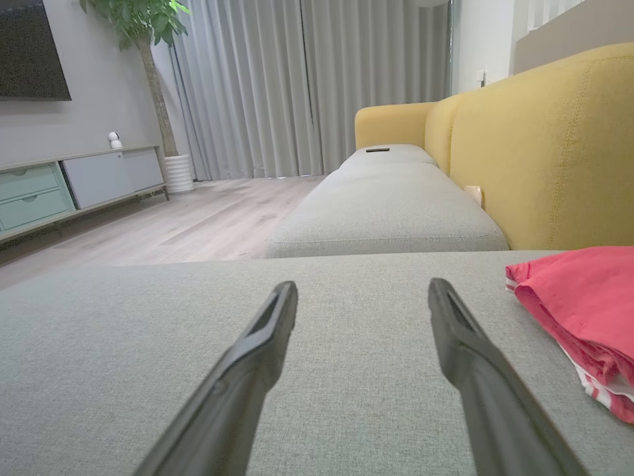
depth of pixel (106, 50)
Depth: 3011 mm.
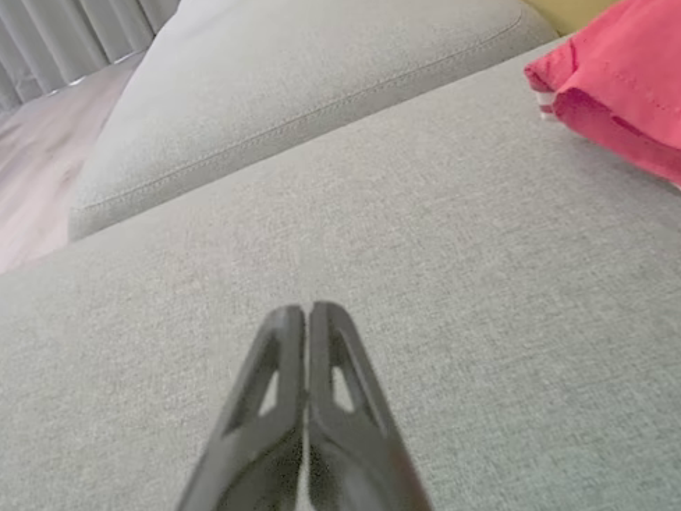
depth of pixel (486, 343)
Depth: 240 mm.
